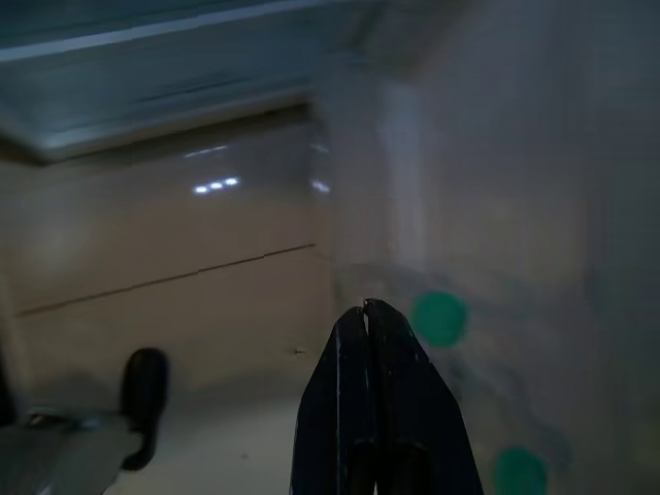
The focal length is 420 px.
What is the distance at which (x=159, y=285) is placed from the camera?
700 mm

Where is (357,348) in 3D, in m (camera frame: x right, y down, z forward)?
(0.006, 0.022, 0.086)

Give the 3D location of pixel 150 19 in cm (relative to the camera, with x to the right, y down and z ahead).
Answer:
(-18.6, -22.9, 42.9)

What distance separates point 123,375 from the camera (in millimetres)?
676

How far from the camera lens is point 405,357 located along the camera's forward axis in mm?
81

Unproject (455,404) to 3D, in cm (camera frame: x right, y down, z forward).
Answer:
(2.2, 2.9, 7.4)

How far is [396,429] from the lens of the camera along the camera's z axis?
6.6cm

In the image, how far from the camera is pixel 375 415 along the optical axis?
7.1 centimetres

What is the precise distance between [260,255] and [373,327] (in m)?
0.639

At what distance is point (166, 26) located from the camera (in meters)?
0.437

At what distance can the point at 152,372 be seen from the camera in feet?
2.259

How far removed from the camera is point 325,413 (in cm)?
7.2

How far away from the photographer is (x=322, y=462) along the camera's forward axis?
65mm

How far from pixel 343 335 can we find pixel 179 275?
0.647 meters
